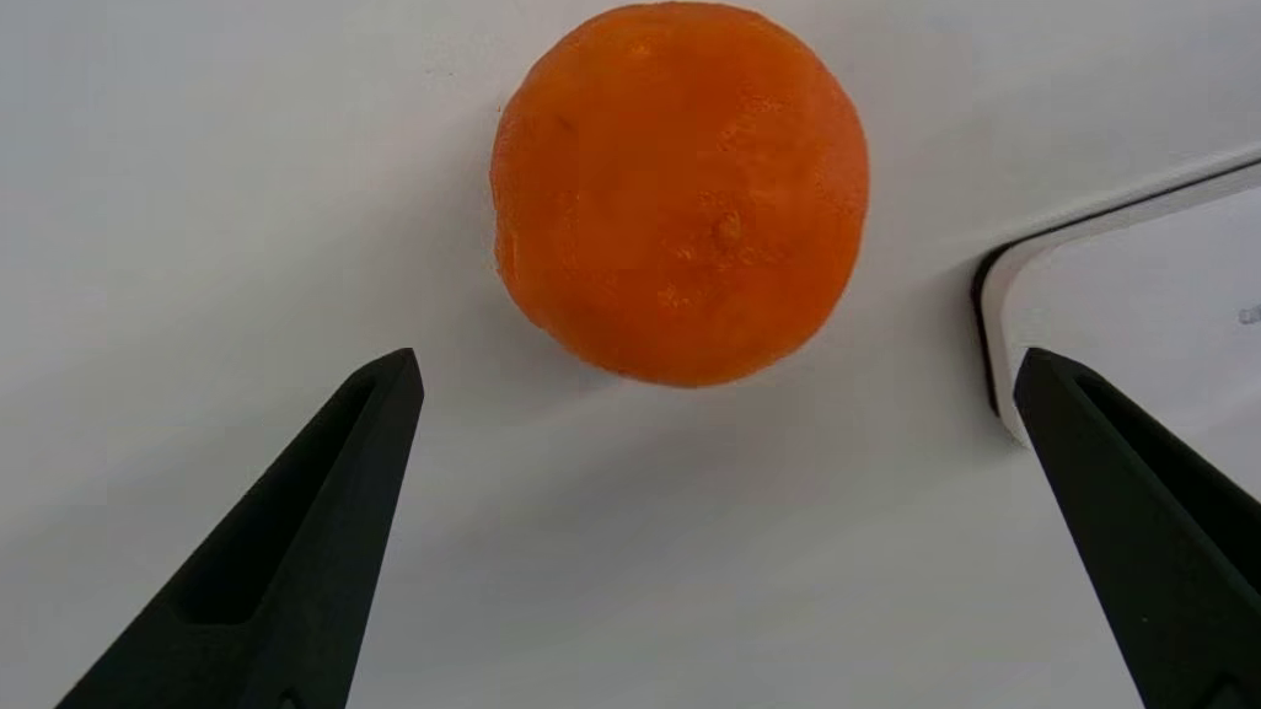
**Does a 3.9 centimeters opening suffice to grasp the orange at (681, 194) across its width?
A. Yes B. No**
B

